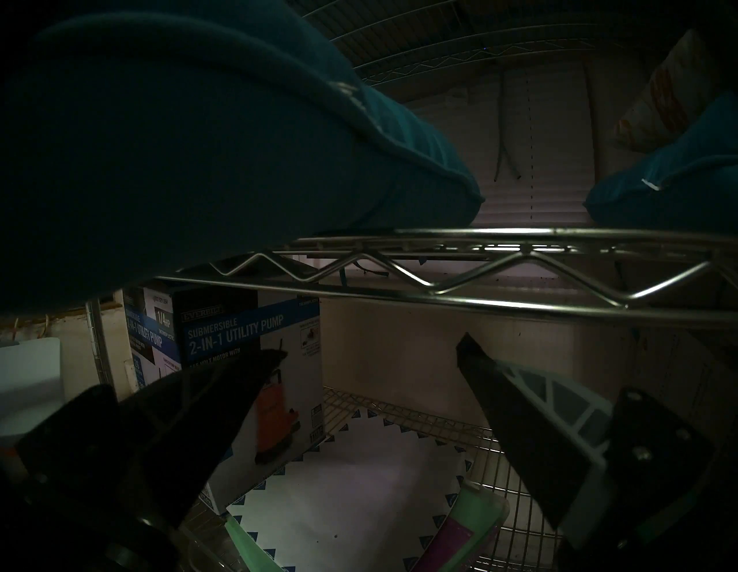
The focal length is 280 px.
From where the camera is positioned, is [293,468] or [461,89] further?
[461,89]

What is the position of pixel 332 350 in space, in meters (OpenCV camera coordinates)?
(-0.092, 0.197, 0.770)

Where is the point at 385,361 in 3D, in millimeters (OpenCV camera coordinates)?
(50, 206, 692)

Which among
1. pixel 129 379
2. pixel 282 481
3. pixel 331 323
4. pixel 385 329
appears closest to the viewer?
pixel 282 481

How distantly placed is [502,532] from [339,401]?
454 mm

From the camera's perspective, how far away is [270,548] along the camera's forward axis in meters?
0.26

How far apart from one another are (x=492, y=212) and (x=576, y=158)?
198 millimetres

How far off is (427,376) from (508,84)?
67.7cm

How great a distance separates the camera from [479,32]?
0.40m

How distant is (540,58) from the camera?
1.621 ft

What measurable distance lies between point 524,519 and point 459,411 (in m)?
0.27

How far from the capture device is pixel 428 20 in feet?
1.26

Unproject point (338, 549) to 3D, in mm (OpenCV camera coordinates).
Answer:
(-30, 304, 265)

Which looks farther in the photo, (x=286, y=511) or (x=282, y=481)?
(x=282, y=481)

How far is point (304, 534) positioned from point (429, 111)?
82.0 cm

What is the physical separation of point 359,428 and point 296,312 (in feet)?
0.78

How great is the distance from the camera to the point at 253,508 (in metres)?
0.31

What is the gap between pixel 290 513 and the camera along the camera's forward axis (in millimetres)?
311

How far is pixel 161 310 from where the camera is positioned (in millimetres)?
297

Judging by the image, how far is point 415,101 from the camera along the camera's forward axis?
0.65 metres

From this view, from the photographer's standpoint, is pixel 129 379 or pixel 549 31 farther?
pixel 129 379

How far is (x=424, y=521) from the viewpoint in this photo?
0.984ft

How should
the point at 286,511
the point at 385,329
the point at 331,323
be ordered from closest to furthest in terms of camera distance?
the point at 286,511
the point at 385,329
the point at 331,323
